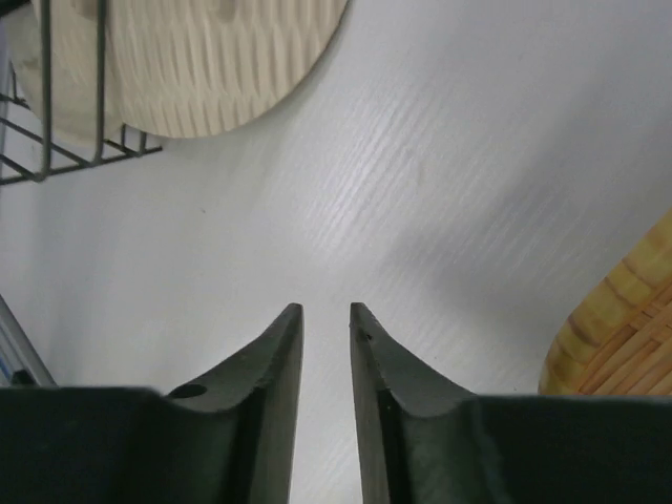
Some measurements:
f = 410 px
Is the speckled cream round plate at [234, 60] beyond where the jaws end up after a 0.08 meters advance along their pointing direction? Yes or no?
Yes.
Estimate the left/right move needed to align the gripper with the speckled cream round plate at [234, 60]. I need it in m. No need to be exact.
0.04 meters to the left.
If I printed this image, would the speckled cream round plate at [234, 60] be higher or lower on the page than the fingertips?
Higher.
